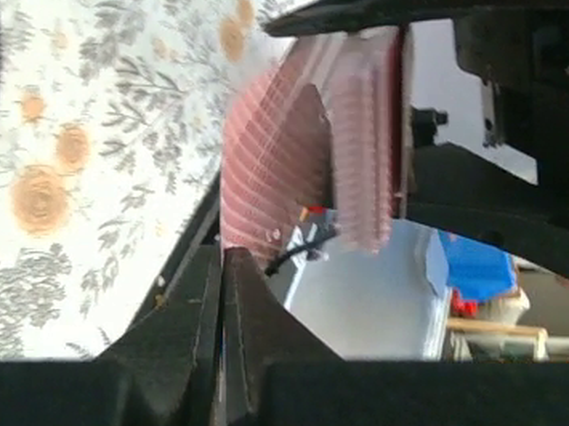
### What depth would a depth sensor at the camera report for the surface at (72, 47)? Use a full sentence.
The camera sees the surface at (72, 47) at a depth of 40.7 cm.

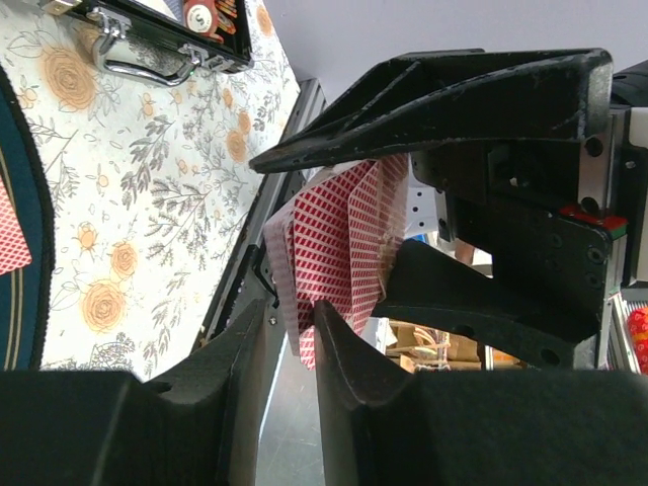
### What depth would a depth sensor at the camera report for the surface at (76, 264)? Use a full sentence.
The camera sees the surface at (76, 264) at a depth of 30.4 cm.

